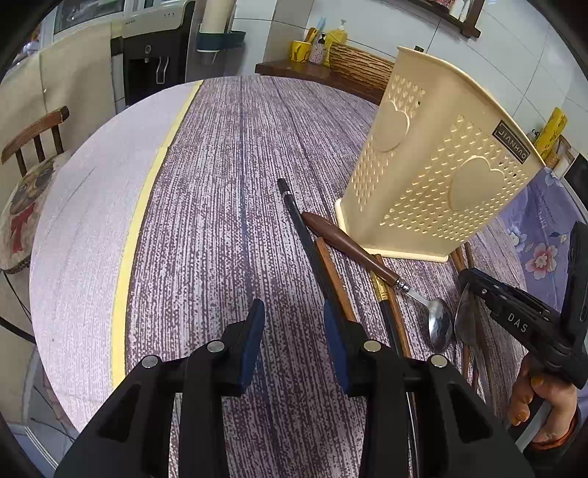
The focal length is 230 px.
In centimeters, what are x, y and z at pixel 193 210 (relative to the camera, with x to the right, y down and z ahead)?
(-8.3, -2.9, 17.0)

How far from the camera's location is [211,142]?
230mm

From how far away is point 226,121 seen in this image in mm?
265

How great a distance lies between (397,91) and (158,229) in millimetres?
196

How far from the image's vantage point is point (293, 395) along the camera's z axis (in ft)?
0.366

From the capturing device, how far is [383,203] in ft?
0.458

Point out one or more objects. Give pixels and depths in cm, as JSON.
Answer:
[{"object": "black chopstick", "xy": [305, 235], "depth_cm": 17.7}, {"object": "holder", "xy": [437, 162], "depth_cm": 10.4}, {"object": "chopsticks", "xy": [459, 258], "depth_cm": 21.6}]

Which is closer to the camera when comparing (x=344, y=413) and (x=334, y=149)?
(x=344, y=413)

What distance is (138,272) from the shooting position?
0.425ft

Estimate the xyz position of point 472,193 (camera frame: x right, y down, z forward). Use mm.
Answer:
(127, -38, 121)

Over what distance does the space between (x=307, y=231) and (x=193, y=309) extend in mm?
104

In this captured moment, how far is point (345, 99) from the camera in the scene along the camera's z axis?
1.499ft

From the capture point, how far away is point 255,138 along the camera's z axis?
0.250 metres

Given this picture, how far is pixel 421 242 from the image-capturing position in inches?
6.93

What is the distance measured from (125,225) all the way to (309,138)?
0.800ft

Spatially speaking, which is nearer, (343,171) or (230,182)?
(230,182)

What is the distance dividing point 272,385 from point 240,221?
12.2 cm

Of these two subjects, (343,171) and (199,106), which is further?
(199,106)
